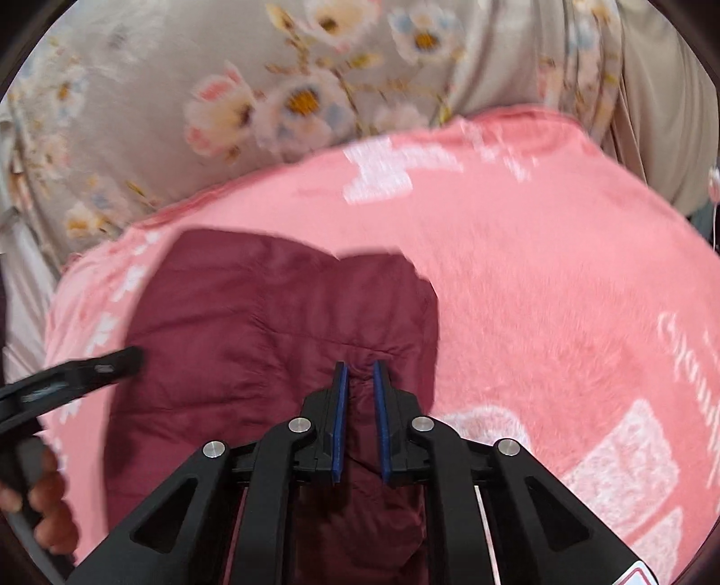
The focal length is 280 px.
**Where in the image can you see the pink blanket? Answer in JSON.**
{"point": [563, 293]}

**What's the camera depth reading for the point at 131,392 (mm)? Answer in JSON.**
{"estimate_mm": 130}

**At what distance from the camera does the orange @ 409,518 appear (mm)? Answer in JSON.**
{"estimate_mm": null}

